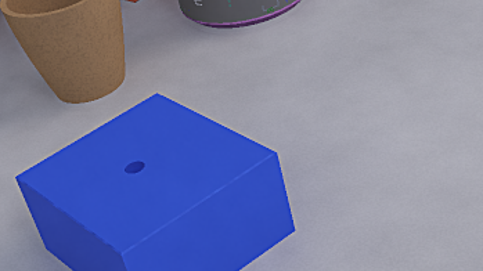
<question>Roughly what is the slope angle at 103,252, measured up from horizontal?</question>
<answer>Approx. 90 degrees.</answer>
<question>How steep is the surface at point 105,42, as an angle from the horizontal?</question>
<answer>Approx. 79 degrees.</answer>
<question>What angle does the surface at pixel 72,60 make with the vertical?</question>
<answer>Approx. 12 degrees.</answer>
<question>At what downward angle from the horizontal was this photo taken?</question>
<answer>Approx. 32 degrees.</answer>
